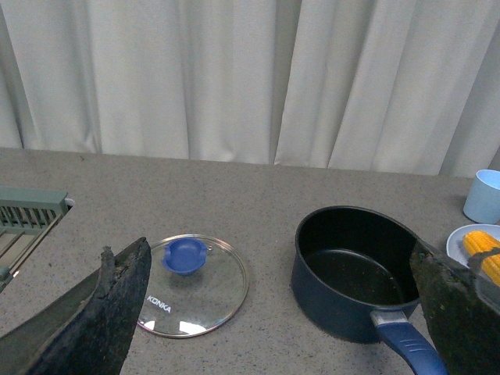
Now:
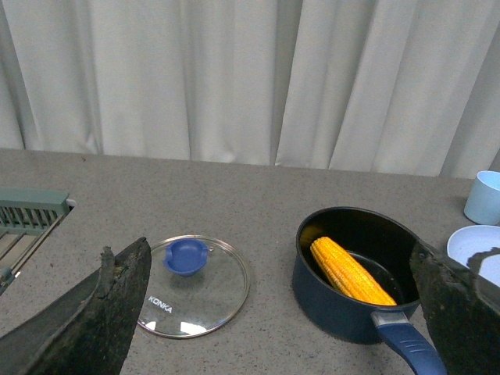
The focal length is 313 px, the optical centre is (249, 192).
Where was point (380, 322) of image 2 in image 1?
[379, 321]
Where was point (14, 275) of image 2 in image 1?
[12, 274]
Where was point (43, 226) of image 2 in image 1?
[41, 225]
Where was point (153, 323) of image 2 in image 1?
[152, 322]
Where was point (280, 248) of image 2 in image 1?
[279, 248]
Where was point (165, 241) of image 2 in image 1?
[164, 241]
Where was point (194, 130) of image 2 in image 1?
[193, 129]
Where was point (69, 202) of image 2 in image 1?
[68, 202]
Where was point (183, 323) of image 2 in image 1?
[182, 323]
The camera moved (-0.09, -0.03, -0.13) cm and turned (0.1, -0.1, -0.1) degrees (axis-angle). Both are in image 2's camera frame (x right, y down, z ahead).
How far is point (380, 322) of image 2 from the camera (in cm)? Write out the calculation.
Match in image 1: (379, 321)
Lens distortion: small
Corrected for the turn = (379, 321) rotated by (-0.1, 0.1, 0.1) degrees = (380, 322)
Parallax in x = 380 - 380 = 0 px, too small to triangulate
Depth ≈ 31.2 cm
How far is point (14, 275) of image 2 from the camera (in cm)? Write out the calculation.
Match in image 1: (12, 274)
Lens distortion: small
Corrected for the turn = (12, 274) rotated by (-0.1, 0.1, 0.1) degrees = (13, 274)
Parallax in x = 13 - 14 = -1 px, too small to triangulate
Depth ≈ 44.1 cm
